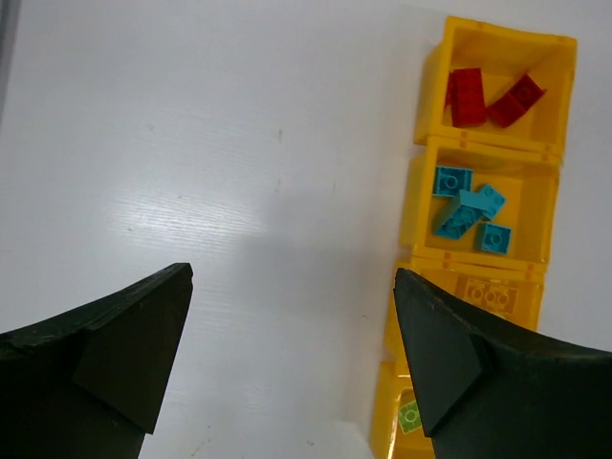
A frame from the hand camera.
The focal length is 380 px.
Would you say the red lego at column 469, row 96 is left or right of the gripper?
Options: left | right
=> right
How far away does the red lego at column 469, row 96 sit from the point where this was shot?
Options: 42.3 cm | 71.1 cm
=> 42.3 cm
